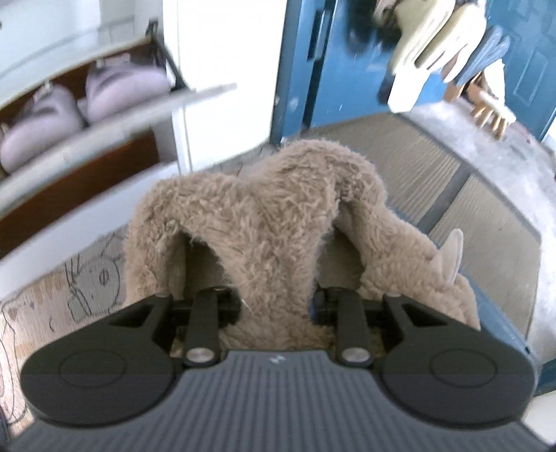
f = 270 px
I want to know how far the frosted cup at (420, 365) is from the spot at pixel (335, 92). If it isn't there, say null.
null
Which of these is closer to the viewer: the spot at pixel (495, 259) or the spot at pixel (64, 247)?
The spot at pixel (64, 247).
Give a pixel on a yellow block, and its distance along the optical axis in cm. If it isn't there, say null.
null
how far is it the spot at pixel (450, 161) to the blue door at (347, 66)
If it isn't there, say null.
50.9cm.
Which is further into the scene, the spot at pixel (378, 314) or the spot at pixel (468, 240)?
The spot at pixel (468, 240).
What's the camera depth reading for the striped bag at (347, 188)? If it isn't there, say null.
null
